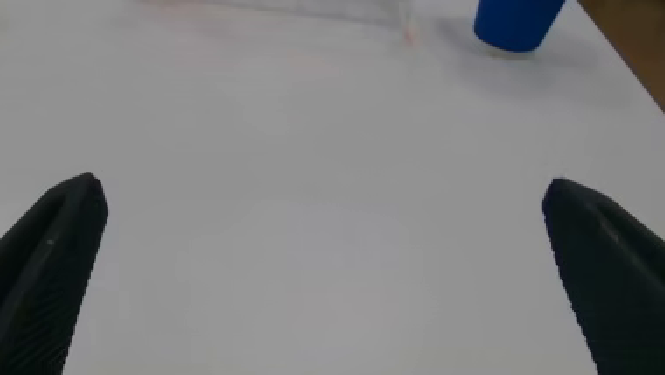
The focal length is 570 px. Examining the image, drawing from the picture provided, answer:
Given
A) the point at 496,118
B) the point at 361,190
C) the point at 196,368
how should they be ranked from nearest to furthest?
the point at 196,368
the point at 361,190
the point at 496,118

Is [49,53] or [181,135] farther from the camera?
[49,53]

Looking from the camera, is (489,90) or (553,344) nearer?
(553,344)

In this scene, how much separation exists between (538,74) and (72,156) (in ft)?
1.22

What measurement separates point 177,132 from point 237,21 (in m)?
0.17

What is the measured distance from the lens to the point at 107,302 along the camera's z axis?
25.5 centimetres

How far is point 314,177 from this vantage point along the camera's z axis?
0.35 metres

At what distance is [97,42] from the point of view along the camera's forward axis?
428mm

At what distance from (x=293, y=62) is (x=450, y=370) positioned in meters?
0.28

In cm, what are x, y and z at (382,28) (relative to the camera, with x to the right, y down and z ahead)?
(4.2, -13.9, 51.7)

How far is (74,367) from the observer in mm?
228

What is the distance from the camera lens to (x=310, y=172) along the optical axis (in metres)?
0.35

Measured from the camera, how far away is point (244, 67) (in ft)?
1.42

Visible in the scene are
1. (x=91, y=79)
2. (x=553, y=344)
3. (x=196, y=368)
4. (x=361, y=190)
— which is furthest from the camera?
(x=91, y=79)

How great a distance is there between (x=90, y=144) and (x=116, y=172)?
0.03 meters

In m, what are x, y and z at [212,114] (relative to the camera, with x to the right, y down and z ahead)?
(-0.081, -0.049, 0.380)

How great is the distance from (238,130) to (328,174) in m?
0.07

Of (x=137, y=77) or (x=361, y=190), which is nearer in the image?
(x=361, y=190)

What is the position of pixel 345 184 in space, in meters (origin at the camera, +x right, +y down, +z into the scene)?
(0.007, -0.001, 0.347)

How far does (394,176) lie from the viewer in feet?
1.18

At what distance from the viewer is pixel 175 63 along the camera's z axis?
0.42m

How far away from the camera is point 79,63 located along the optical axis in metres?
0.40

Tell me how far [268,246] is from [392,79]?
205 mm
